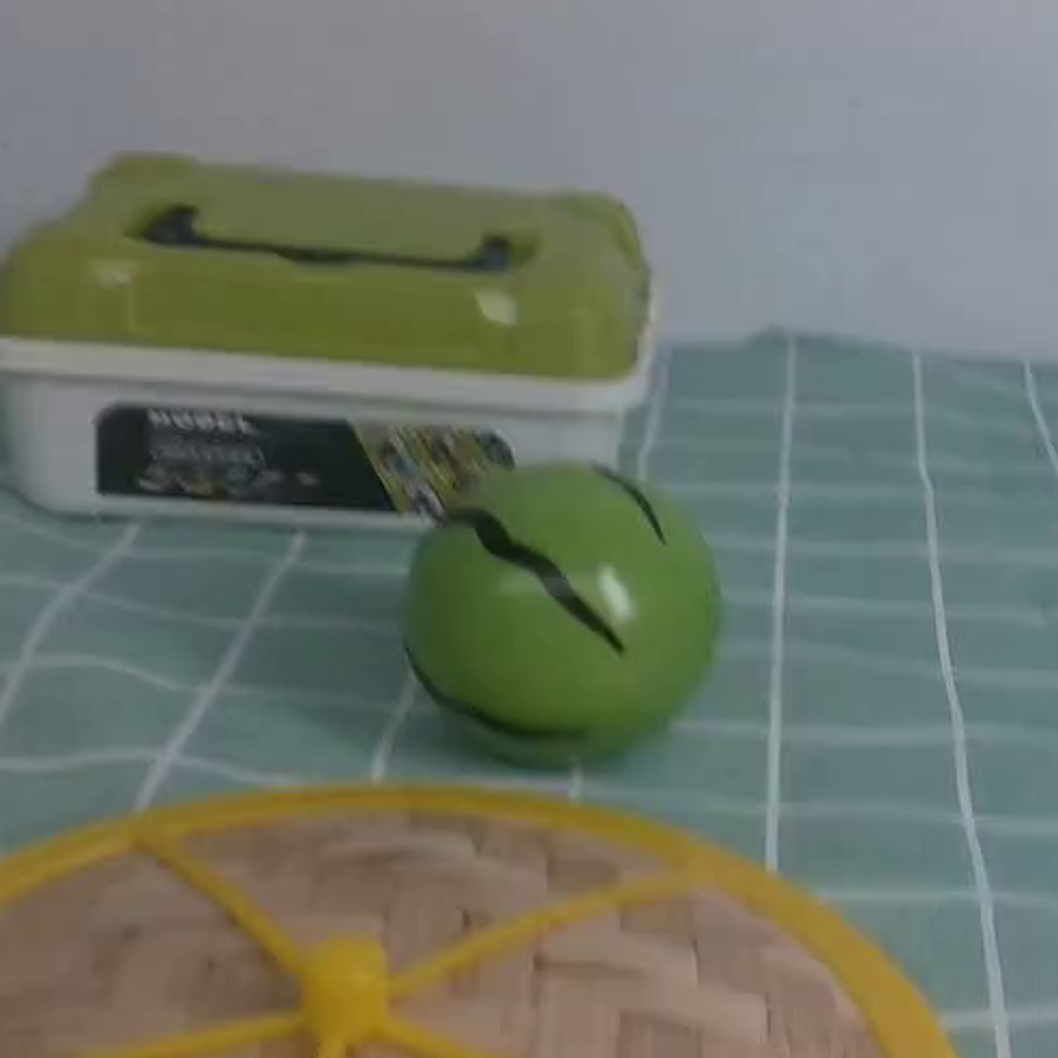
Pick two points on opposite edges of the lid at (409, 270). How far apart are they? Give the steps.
Actual size ≈ 18.3 cm
Opposite edges: (19, 241), (648, 289)
Size in pixels = √((648 - 19)² + (289 - 241)²) = 631 px
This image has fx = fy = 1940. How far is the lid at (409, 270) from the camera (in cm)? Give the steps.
Depth = focal length × actual size / size in pixels = 1940 × 18.3 / 631 = 56.3 cm
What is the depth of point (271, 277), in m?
0.558
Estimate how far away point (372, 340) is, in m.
0.563
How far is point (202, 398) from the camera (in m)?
0.572
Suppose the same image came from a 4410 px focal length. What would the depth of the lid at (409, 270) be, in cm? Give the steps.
Depth = focal length × actual size / size in pixels = 4410 × 18.3 / 631 = 127.9 cm
